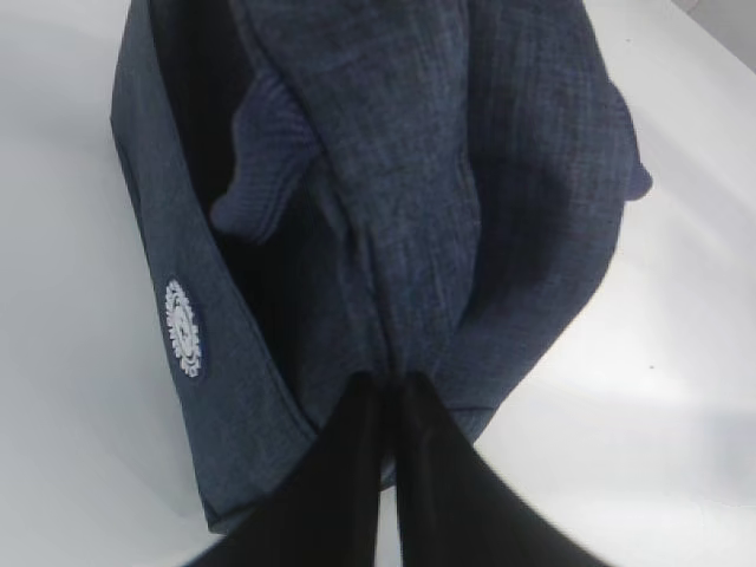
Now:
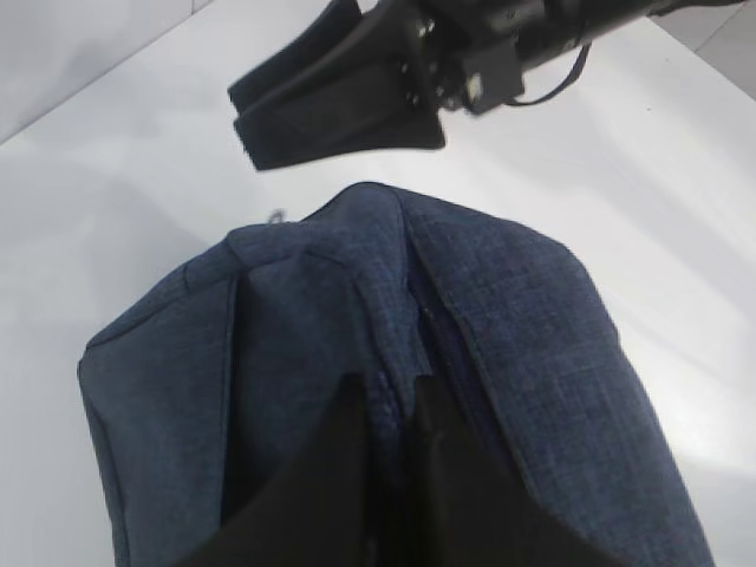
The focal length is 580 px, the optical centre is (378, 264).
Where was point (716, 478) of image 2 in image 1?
[711, 354]
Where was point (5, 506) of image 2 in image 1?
out of view
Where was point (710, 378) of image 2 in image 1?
[705, 263]
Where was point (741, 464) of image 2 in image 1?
[735, 345]
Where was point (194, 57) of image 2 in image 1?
out of view
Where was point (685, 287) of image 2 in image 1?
[682, 179]
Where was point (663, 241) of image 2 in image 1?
[661, 135]
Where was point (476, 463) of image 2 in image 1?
on the gripper
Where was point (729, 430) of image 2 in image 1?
[723, 312]
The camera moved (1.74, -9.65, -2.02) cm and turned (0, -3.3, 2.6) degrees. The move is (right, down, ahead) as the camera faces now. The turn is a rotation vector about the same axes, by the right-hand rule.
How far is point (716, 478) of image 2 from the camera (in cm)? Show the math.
Same point in image 1: (711, 354)
Lens distortion: small
Without the rotation = (711, 354) rotated by (0, 3.3, -2.6) degrees = (761, 341)
Parallax in y = 341 - 478 = -137 px
Pixels from centre = 341 - 264 = 77 px
Depth = (focal length * move down - pixels from centre * move ahead) / parallax = (580 * (-9.65) - 77 * (-2.02)) / (-137) = (-5597 - (-155.54)) / (-137) = -5441.46 / (-137) = 39.7 cm
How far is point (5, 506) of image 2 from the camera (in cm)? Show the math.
Same point in image 1: out of view, so can't triangulate
Depth: about 27.0 cm
